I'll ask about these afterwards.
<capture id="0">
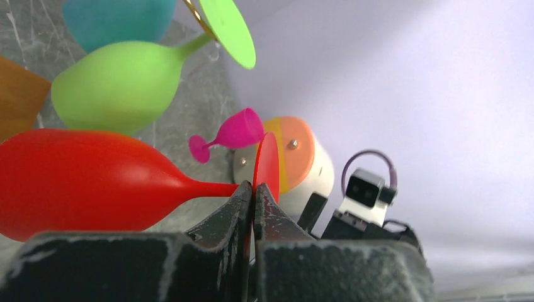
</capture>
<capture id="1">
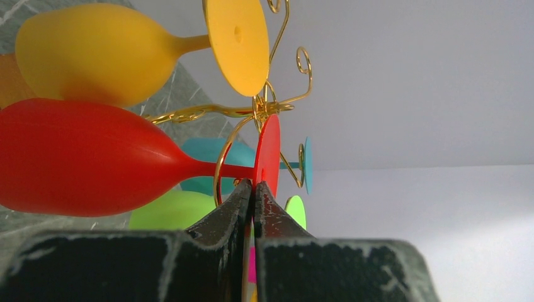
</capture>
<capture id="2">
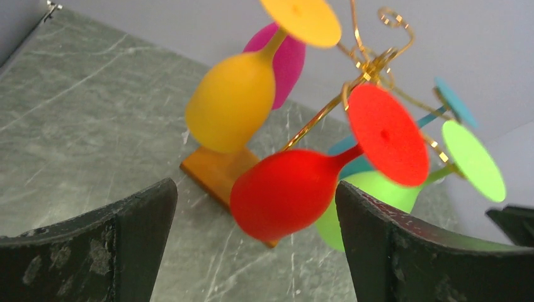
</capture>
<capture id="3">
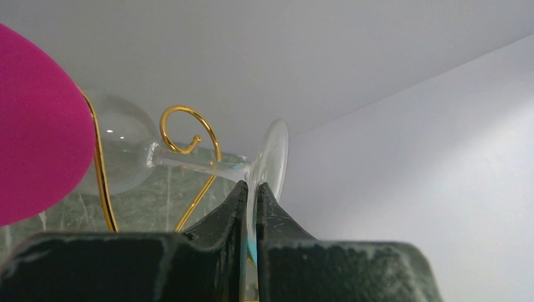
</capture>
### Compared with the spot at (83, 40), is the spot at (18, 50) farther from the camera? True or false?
False

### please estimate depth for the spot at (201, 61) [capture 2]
Roughly 619 millimeters.

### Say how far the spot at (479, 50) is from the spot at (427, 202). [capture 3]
About 409 millimeters apart.

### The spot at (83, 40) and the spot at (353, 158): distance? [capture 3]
It's about 719 millimeters.

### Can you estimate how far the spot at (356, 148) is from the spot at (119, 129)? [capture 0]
Close to 722 millimeters.

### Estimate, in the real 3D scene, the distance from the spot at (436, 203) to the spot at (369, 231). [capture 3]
I get 195 millimeters.

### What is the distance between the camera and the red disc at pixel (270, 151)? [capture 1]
About 172 millimeters.

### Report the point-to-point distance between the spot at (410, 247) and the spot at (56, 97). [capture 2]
Approximately 521 millimeters.

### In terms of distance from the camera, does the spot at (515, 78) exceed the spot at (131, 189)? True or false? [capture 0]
True

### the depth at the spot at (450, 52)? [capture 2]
About 590 millimeters.

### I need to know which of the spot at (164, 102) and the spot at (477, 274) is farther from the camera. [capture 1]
The spot at (477, 274) is deeper.

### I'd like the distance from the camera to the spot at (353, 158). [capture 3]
Approximately 832 millimeters.

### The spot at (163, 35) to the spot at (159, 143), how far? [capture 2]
Around 252 millimeters.

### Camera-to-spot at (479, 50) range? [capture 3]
675 millimeters, roughly.

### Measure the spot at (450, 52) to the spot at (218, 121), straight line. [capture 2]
I get 585 millimeters.

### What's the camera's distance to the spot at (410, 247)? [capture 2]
72 millimeters.

